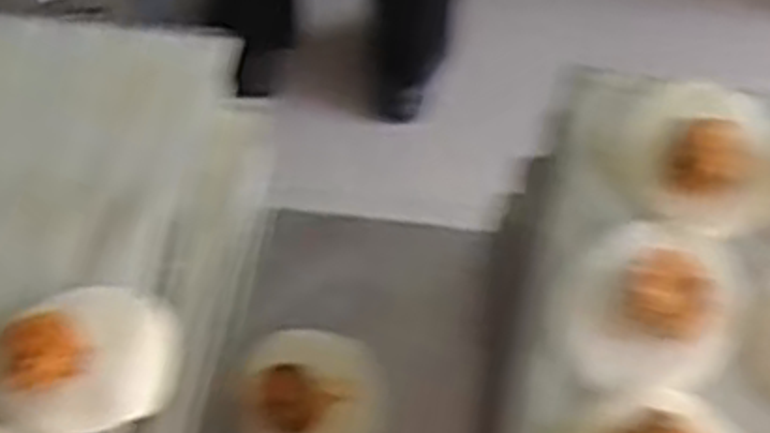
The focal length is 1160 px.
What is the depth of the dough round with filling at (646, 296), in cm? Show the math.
Endpoints: (548, 307), (743, 307)
Physical size ~ 10.1 cm
Size in the image = 743 - 548 = 195 px
Distance from the camera = focal length * physical size / size in the image = 1160 * 10.1 / 195 = 60.1 cm
